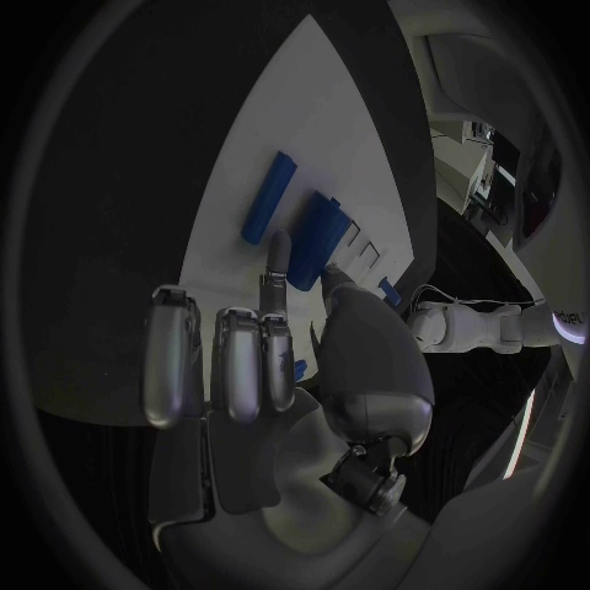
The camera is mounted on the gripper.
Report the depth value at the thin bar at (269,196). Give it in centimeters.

Around 9.3 cm.

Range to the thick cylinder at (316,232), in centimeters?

Around 11.3 cm.

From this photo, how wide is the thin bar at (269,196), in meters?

I'd put it at 0.014 m.

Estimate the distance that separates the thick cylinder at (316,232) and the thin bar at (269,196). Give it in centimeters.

Close to 3.9 cm.

